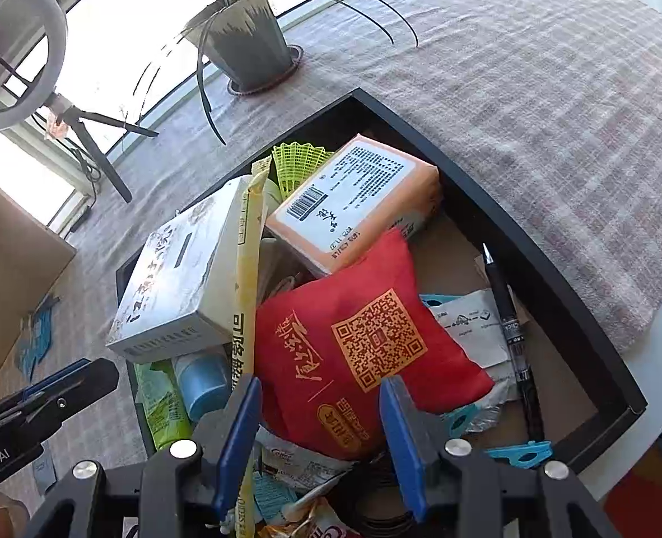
measured distance the sachet at (x=312, y=536) to point (x=433, y=251) ... 22.4 centimeters
point (x=140, y=135) camera depth ... 55.1 centimeters
Euclidean point (x=200, y=317)–point (x=140, y=135) ... 55.4 centimeters
the sachet at (x=312, y=536) distance from viewpoint ... 17.2 centimeters
